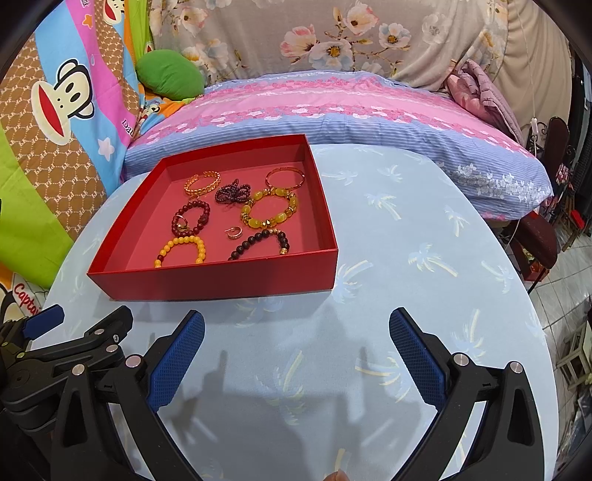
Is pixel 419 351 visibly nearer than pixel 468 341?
Yes

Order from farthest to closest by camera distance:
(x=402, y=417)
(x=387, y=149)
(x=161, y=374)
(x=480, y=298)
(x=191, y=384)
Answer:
(x=387, y=149)
(x=480, y=298)
(x=191, y=384)
(x=402, y=417)
(x=161, y=374)

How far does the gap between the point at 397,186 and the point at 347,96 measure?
1.574 feet

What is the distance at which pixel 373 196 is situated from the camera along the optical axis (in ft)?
0.906

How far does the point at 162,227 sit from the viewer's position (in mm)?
265

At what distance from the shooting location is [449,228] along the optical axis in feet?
0.761

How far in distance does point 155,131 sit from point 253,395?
679mm

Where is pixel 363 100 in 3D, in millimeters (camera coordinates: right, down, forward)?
(195, -441, 555)

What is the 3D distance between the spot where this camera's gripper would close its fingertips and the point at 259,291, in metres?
0.066

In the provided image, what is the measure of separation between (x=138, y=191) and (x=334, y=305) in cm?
28.8

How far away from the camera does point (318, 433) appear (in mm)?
117

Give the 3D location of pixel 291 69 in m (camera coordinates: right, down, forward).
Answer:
(-0.031, -0.905, 0.899)

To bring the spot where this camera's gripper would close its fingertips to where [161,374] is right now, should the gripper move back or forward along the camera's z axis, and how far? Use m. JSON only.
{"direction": "back", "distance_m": 0.069}

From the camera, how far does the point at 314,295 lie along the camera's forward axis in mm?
191

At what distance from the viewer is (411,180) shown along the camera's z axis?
30.3 centimetres

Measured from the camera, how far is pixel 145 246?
24.5 centimetres

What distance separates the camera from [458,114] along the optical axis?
1.951 feet

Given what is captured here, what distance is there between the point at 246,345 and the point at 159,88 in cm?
96.5

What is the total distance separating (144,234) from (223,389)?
22.9cm

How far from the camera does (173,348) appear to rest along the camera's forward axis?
73 millimetres

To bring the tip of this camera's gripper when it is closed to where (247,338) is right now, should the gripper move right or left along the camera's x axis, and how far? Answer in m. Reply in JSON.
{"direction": "left", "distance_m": 0.040}

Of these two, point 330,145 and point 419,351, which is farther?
point 330,145

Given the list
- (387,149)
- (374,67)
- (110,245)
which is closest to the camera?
(110,245)

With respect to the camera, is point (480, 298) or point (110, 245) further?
point (110, 245)

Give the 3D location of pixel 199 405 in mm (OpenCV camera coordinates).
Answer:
(-73, 117, 131)

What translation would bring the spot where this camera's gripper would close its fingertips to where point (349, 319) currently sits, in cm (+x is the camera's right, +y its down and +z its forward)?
(4.0, 2.0, 4.5)

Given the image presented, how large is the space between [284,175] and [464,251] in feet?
0.853
